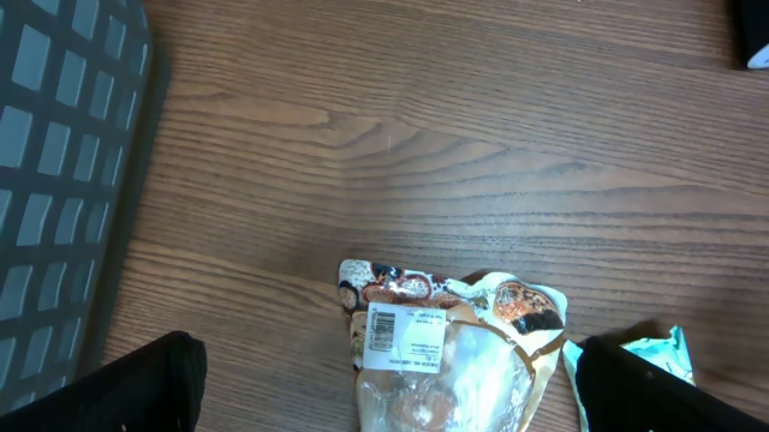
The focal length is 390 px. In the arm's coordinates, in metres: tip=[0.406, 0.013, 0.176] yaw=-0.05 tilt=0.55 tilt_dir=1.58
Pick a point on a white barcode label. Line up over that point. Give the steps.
White barcode label: at (383, 327)
Spot straight below the gripper: (394, 292)
Error right in the picture ~ -0.006 m
Error up in the picture ~ -0.020 m
Picture right, in the arm's axes = (cos(yaw), sin(yaw)) = (cos(-0.05), sin(-0.05)) = (0.999, -0.050)
Picture up, in the arm's axes = (-sin(yaw), cos(yaw)) = (0.050, 0.999)
Move = error right * picture right + error up * picture up = -0.006 * (0.999, -0.050) + (-0.020) * (0.050, 0.999) = (-0.007, -0.020) m
New position = tip + move = (0.406, 0.013) + (-0.007, -0.020) = (0.399, -0.007) m
Distance to move = sqrt((-0.007)**2 + (-0.020)**2) = 0.021 m
Lined up already (within 0.02 m)? 0.021 >= 0.02, so no
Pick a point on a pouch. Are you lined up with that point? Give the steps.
Pouch: at (445, 359)
Spot straight below the gripper: (394, 292)
Error right in the picture ~ 0.032 m
Error up in the picture ~ -0.042 m
Picture right, in the arm's axes = (cos(yaw), sin(yaw)) = (cos(-0.05), sin(-0.05)) = (0.999, -0.050)
Picture up, in the arm's axes = (-sin(yaw), cos(yaw)) = (0.050, 0.999)
Move = error right * picture right + error up * picture up = 0.032 * (0.999, -0.050) + (-0.042) * (0.050, 0.999) = (0.030, -0.044) m
New position = tip + move = (0.406, 0.013) + (0.030, -0.044) = (0.436, -0.031) m
Distance to move = sqrt(0.030**2 + (-0.044)**2) = 0.053 m
Lined up (within 0.02 m)? 0.053 >= 0.02, so no
